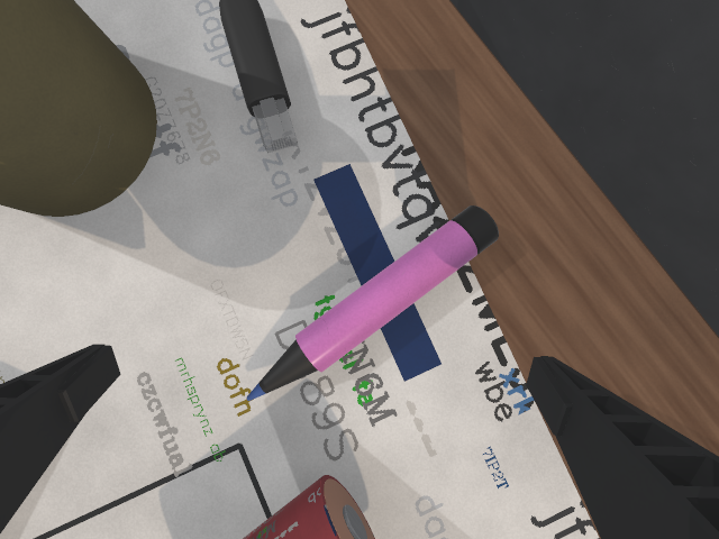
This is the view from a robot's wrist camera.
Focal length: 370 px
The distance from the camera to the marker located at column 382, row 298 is 11.9 cm.
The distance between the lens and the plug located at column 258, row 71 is 12.6 cm.
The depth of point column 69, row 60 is 9.5 cm.
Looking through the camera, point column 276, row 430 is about 13.0 cm away.
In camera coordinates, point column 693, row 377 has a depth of 13.5 cm.
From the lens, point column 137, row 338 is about 13.1 cm away.
